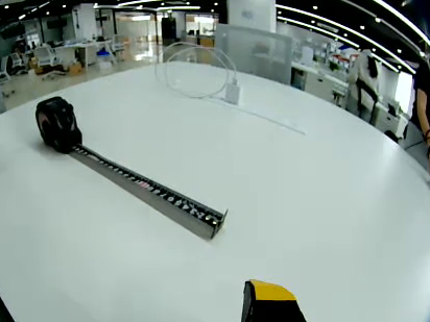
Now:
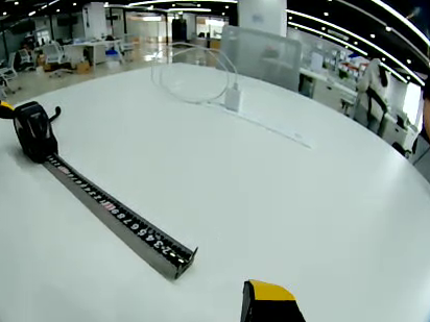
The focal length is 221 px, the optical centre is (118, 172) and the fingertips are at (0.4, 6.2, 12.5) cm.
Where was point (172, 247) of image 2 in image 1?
[205, 212]
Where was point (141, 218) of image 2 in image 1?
[175, 192]
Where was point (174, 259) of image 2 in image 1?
[209, 222]
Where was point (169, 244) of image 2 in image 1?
[202, 210]
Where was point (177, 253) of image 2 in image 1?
[211, 216]
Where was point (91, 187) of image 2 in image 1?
[123, 170]
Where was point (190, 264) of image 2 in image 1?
[222, 225]
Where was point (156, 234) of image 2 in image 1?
[189, 204]
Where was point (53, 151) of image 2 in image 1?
[78, 142]
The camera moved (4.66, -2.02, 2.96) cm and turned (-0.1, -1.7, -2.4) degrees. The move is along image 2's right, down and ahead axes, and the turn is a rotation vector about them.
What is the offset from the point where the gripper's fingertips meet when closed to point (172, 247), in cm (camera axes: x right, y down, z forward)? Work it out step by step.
Same point in image 1: (205, 212)
Lens distortion: too large to triangulate
Depth: about 17.9 cm
Right of the camera: about 4.7 cm
Down from the camera: about 6.4 cm
From the fingertips = (right, down, depth) - fingertips = (4.7, 6.4, 17.9) - (0.4, 6.2, 12.5) = (4.3, 0.2, 5.4) cm
Would closing now pinch that exact spot? no
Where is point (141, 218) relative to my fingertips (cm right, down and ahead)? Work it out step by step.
Same point in image 1: (175, 192)
Lens distortion: small
With the camera's turn undone = (175, 192) rotated by (0.1, 1.7, 2.4) degrees = (181, 194)
Parallax in x = 181 - 141 = 40 px
Pixels from centre = 181 - 118 = 63 px
Depth = (focal length * move right - pixels from centre * move ahead) / parallax = (221 * 4.66 - 63 * 2.96) / 40 = (1029.86 - 186.48) / 40 = 843.38 / 40 = 21.1 cm
Right of the camera = (x - centre x) * depth / focal length = (141 - 118) * 21.1 / 221 = 2.2 cm
Down from the camera = (y - centre y) * depth / focal length = (218 - 172) * 21.1 / 221 = 4.4 cm
From the fingertips = (right, down, depth) - fingertips = (2.2, 4.4, 21.1) - (0.4, 6.2, 12.5) = (1.8, -1.8, 8.6) cm
Would closing now pinch that exact spot? no
